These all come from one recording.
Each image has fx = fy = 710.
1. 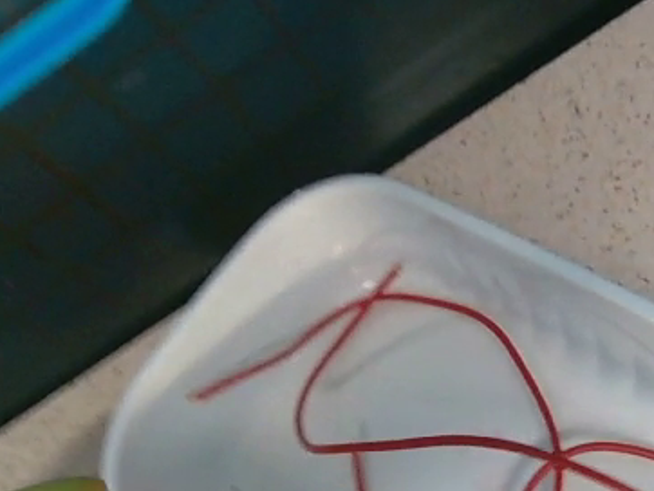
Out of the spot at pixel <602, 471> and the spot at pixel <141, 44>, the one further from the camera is the spot at pixel <141, 44>.
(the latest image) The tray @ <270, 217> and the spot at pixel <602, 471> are 0.161 meters apart.
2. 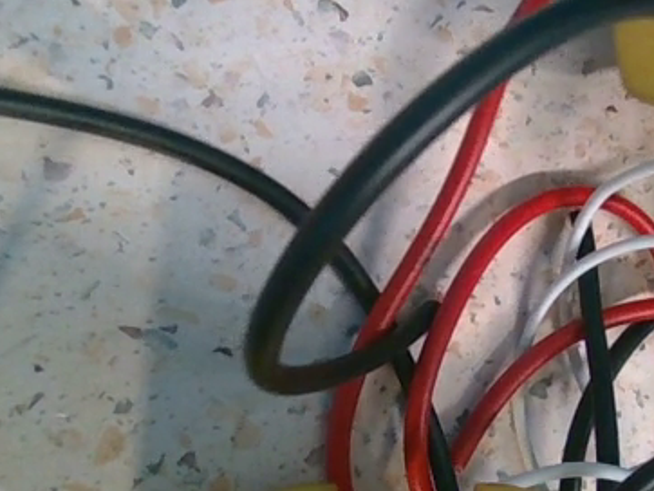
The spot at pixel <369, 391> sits 0.098 meters from the camera.
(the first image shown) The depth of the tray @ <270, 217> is 0.292 meters.
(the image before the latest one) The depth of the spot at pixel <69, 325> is 0.373 meters.
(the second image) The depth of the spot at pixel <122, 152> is 0.089 meters.
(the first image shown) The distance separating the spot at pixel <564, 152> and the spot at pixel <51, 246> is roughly 0.242 meters.
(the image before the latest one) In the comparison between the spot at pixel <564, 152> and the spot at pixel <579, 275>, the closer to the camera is the spot at pixel <579, 275>.
